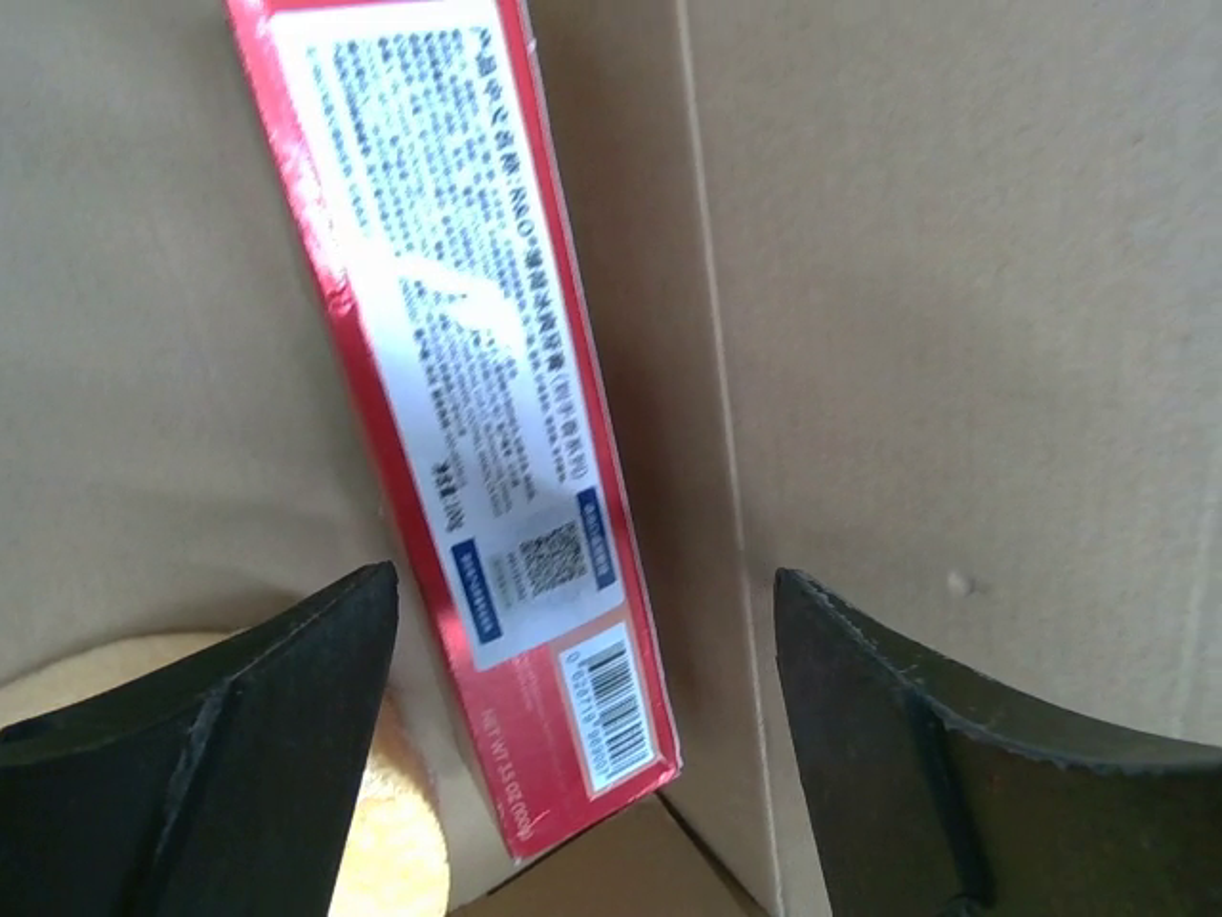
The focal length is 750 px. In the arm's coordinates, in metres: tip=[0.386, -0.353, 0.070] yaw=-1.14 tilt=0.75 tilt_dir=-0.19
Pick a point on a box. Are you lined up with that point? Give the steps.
Box: at (791, 211)
Spot straight below the gripper: (566, 575)
Gap right in the picture ≈ 0.033 m
Gap up in the picture ≈ 0.072 m
Picture right, in the arm's axes = (cos(yaw), sin(yaw)) = (cos(-1.14), sin(-1.14)) = (0.418, -0.909)
Picture up, in the arm's axes = (-sin(yaw), cos(yaw)) = (0.909, 0.418)
Move = gap right × picture right + gap up × picture up = 0.033 × (0.418, -0.909) + 0.072 × (0.909, 0.418) = (0.079, 0.000) m
Target = tip + move = (0.386, -0.353) + (0.079, 0.000) = (0.465, -0.353) m
Distance to move = √(0.079² + 0.000²) = 0.079 m
Lined up (within 0.02 m)? 0.079 ≥ 0.02, so no
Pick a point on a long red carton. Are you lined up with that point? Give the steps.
Long red carton: at (405, 119)
Spot straight below the gripper: (566, 575)
Gap right in the picture ≈ -0.027 m
Gap up in the picture ≈ 0.084 m
Picture right, in the arm's axes = (cos(yaw), sin(yaw)) = (cos(-1.14), sin(-1.14)) = (0.418, -0.909)
Picture up, in the arm's axes = (-sin(yaw), cos(yaw)) = (0.909, 0.418)
Move = gap right × picture right + gap up × picture up = -0.027 × (0.418, -0.909) + 0.084 × (0.909, 0.418) = (0.065, 0.060) m
Target = tip + move = (0.386, -0.353) + (0.065, 0.060) = (0.451, -0.293) m
Distance to move = √(0.065² + 0.060²) = 0.088 m
Lined up (within 0.02 m)? 0.088 ≥ 0.02, so no
